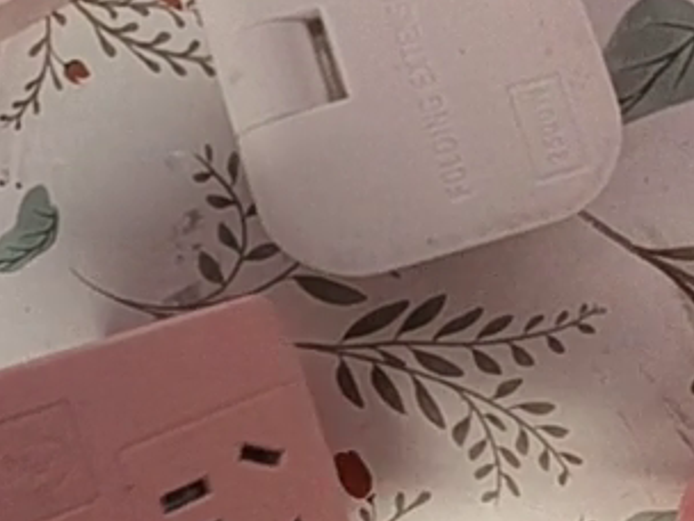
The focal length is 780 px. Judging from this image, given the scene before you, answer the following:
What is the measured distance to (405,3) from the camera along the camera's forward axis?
0.360ft

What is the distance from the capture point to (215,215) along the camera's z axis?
0.148 meters

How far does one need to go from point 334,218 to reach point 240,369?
0.090 ft

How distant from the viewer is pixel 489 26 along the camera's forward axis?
11.0 cm

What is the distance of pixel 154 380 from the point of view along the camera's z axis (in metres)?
0.105

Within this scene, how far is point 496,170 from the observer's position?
0.109 meters

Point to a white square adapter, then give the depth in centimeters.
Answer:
(400, 49), 10.9 centimeters

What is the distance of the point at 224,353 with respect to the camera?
115 mm

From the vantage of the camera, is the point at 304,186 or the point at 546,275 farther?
the point at 546,275

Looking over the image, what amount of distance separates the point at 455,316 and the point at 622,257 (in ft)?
0.101

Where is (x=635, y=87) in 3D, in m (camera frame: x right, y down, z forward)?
(0.049, -0.029, 0.124)

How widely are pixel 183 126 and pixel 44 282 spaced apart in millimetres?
48

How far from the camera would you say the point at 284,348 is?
12.4 centimetres

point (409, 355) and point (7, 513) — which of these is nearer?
point (7, 513)

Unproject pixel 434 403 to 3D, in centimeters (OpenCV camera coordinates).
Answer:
(1.6, 2.5, 13.8)

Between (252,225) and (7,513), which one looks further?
(252,225)

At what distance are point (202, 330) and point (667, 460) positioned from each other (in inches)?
3.26

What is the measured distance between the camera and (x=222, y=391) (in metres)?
0.113
